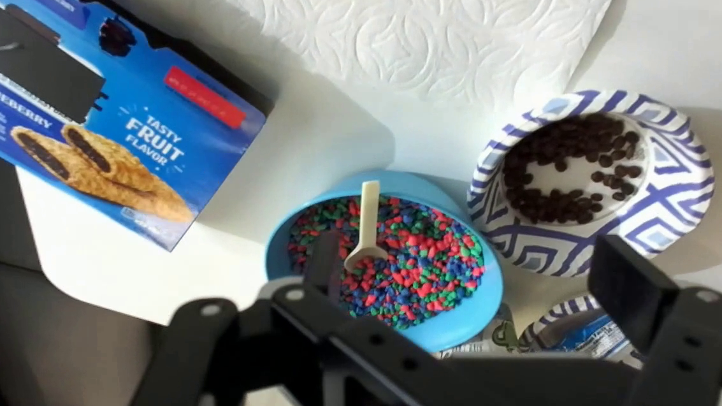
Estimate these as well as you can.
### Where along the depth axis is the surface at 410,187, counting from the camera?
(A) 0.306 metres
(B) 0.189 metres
(A)

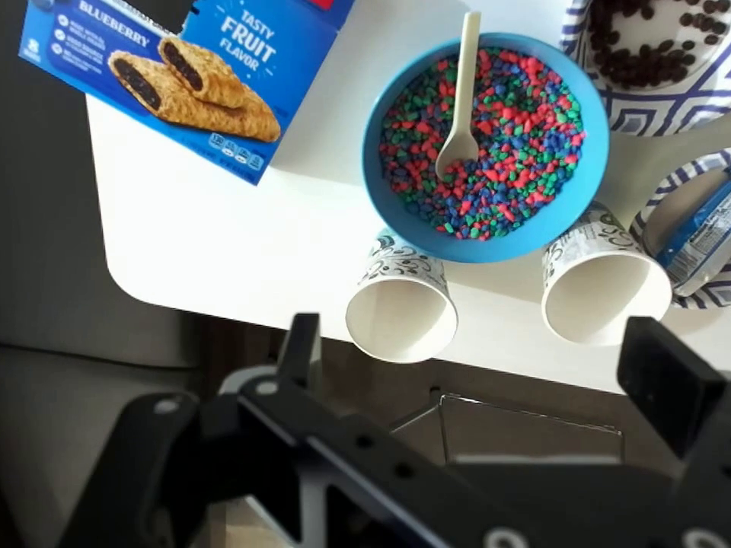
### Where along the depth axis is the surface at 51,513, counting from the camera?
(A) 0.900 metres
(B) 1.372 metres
(B)

